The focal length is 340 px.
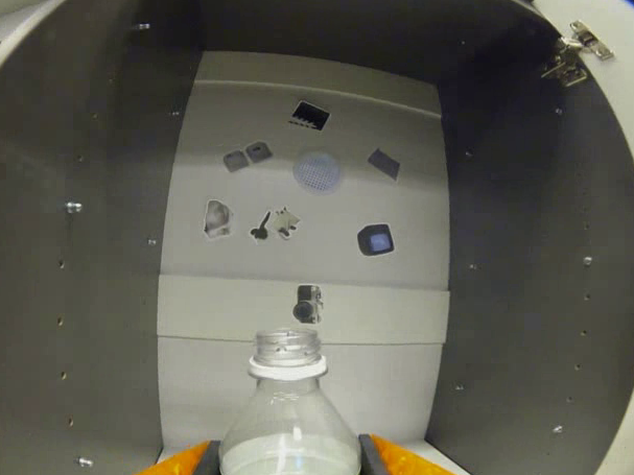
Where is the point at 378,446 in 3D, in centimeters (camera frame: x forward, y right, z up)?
(11.6, 3.0, -10.0)

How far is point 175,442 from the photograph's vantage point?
29.8 cm

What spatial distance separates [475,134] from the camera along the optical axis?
37.8 cm

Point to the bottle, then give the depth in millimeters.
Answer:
(290, 466), 91 millimeters

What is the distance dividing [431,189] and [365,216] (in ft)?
0.375

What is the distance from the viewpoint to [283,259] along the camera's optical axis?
1.221ft

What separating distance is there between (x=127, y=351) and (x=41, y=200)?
0.572ft

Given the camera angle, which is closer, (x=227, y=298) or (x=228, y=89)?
(x=227, y=298)

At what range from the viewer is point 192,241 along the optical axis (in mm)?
358

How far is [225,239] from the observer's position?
366 mm

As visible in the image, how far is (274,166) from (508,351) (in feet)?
1.148

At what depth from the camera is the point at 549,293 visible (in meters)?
0.241

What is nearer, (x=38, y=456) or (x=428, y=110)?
(x=38, y=456)

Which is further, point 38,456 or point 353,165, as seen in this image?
point 353,165

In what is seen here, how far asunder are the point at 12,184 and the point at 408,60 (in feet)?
1.719

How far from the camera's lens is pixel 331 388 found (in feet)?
1.119

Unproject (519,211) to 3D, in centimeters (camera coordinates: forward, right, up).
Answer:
(29.8, 20.7, 3.9)

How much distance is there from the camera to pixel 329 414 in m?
0.112
